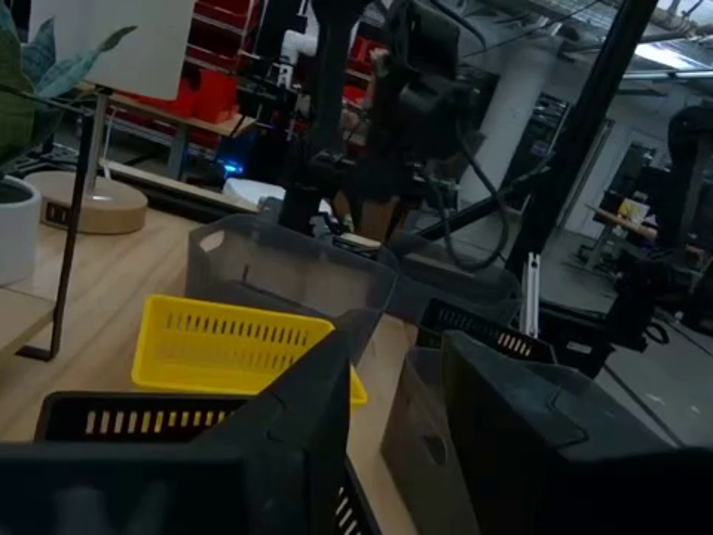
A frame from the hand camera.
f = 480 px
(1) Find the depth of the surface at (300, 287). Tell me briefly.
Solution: The surface at (300, 287) has a depth from the camera of 55.7 cm.
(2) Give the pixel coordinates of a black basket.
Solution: (162, 421)
